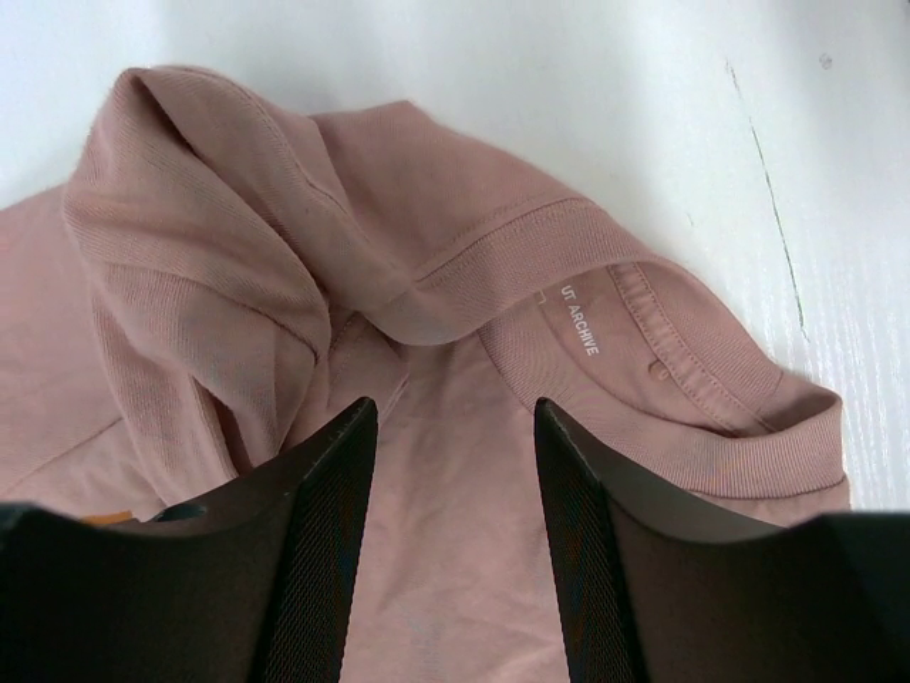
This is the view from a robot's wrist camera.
Sideways move to line up with the pink cloth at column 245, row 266, please.
A. left 4.9 centimetres
B. right 4.9 centimetres
Answer:
A. left 4.9 centimetres
how far ahead of the gripper tips is the pink cloth along its axis
Answer:
1.4 centimetres
